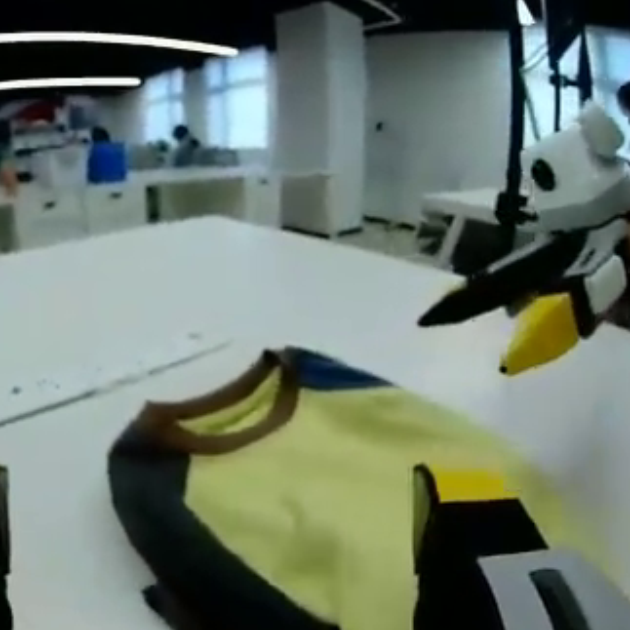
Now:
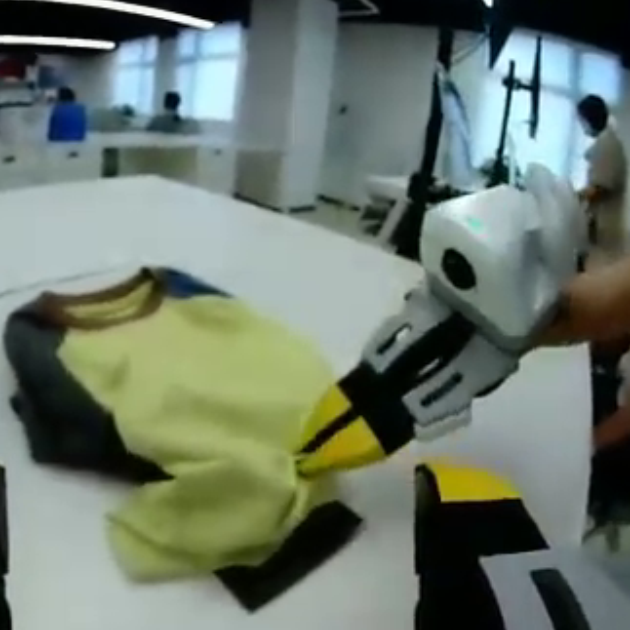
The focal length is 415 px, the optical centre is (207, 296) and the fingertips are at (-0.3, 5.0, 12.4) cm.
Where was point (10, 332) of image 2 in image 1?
[117, 479]
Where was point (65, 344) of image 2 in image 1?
[191, 483]
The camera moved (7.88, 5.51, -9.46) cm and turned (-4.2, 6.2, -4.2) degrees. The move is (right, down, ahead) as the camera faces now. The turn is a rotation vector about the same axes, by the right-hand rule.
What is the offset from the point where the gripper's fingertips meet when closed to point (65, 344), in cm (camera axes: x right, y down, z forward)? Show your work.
In image 1: (191, 483)
Lens distortion: too large to triangulate
Depth by eye ≈ 34.1 cm
Right of the camera ≈ -12.3 cm
Down from the camera ≈ 4.1 cm
Offset = (right, down, depth) - fingertips = (-12.3, 4.1, 34.1) - (-0.3, 5.0, 12.4) = (-12.0, -0.9, 21.7) cm
Between the fingers? no
